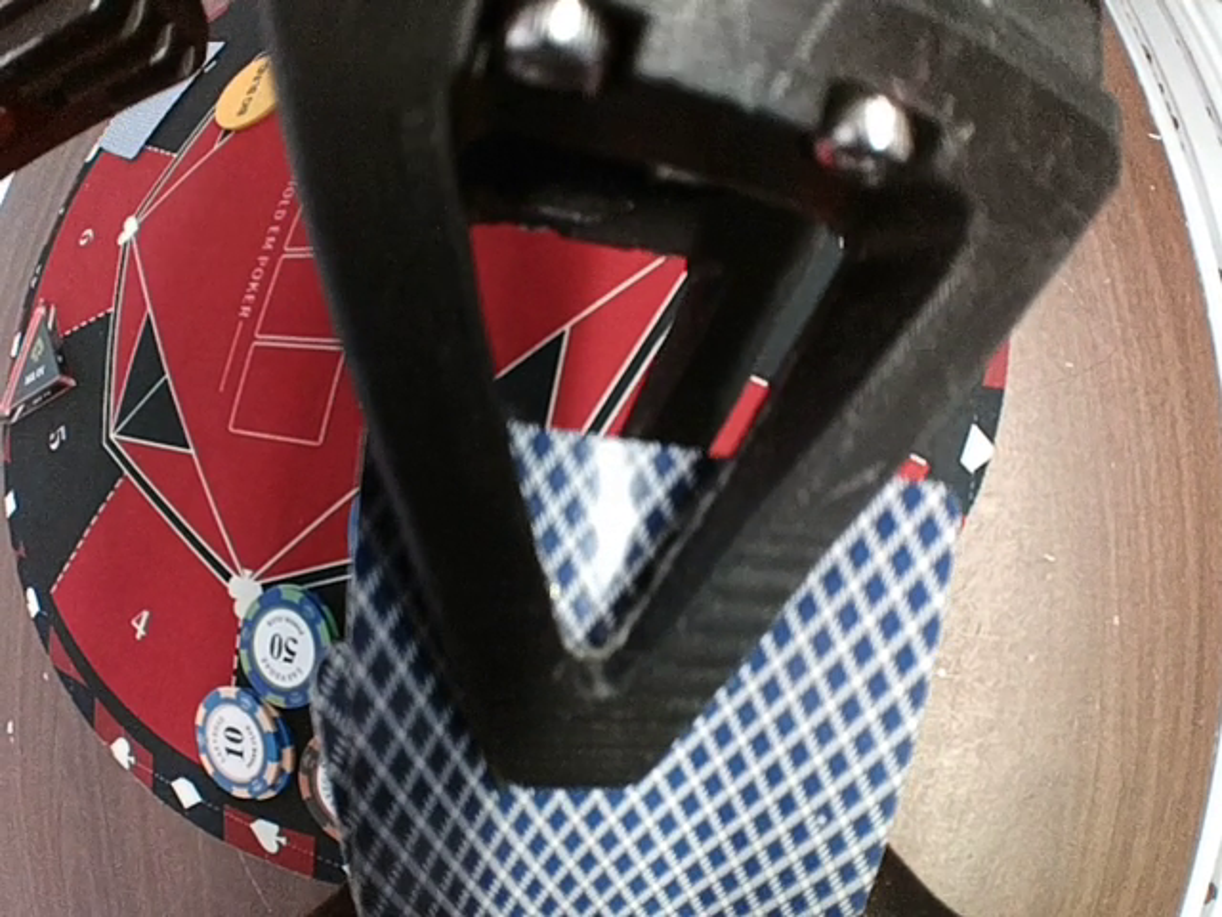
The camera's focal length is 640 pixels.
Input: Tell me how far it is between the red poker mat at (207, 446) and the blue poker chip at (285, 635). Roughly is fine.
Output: About 3 inches
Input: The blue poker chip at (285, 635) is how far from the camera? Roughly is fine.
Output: About 7 inches
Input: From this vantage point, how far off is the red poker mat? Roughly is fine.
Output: About 8 inches
